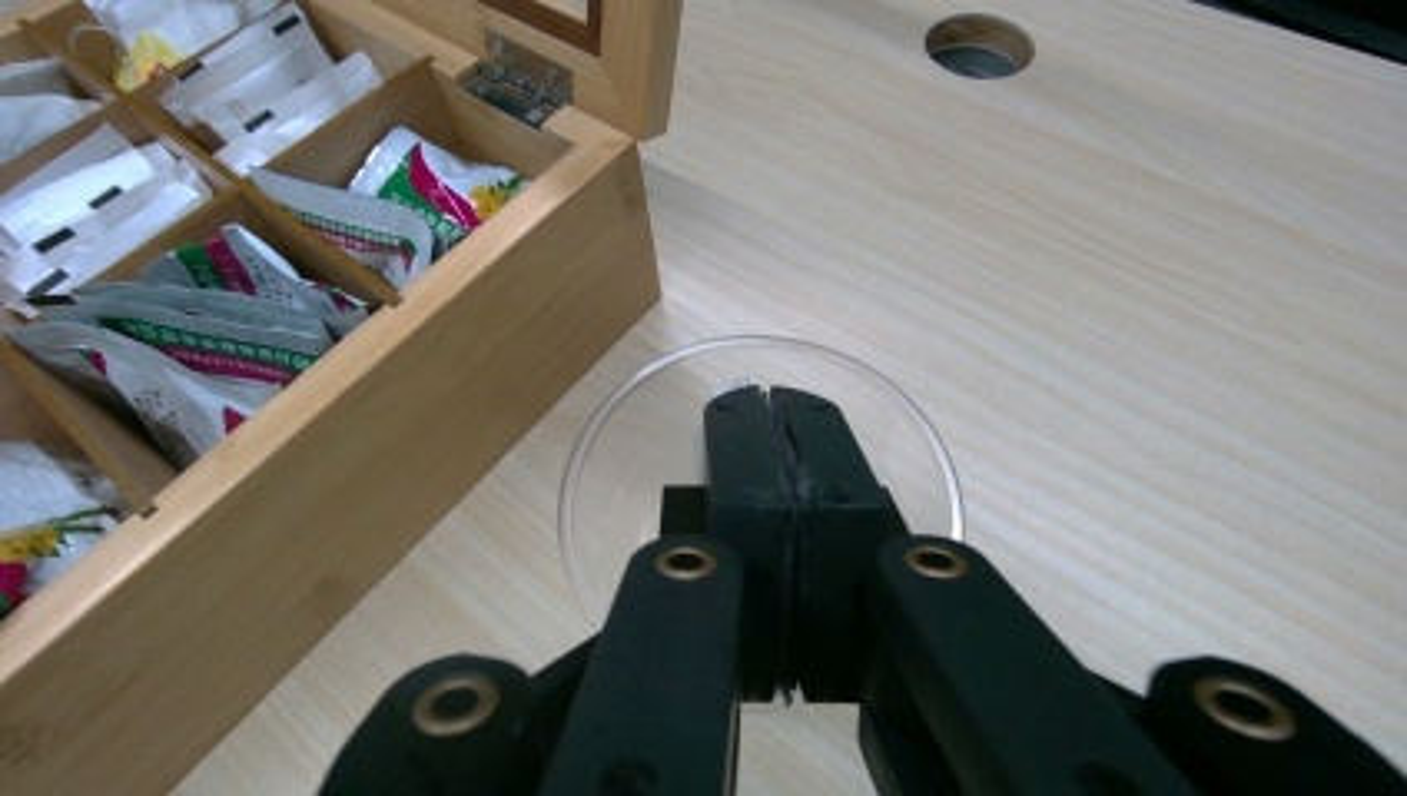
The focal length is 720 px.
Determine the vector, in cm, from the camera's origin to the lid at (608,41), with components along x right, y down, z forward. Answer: [-2.5, -9.7, 19.7]
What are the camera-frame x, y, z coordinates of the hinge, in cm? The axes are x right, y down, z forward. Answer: [-5.6, -9.8, 22.2]
